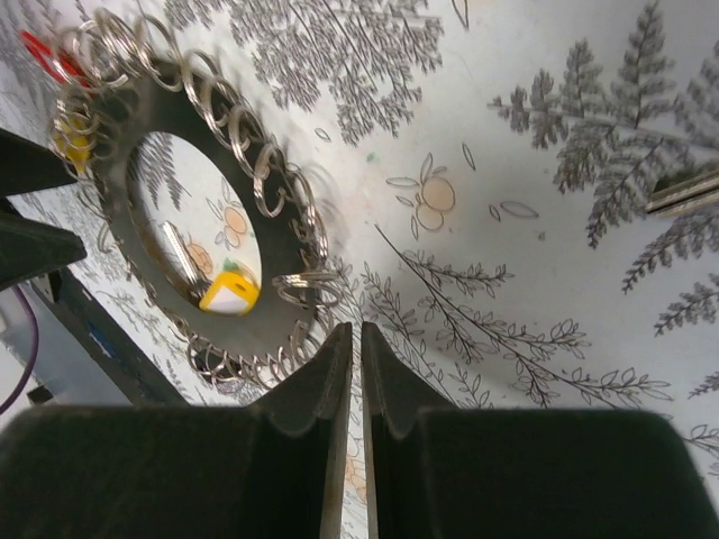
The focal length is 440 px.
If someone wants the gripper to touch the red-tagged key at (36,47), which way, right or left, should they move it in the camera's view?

left

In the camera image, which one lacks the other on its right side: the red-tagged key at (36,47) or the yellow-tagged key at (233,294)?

the yellow-tagged key

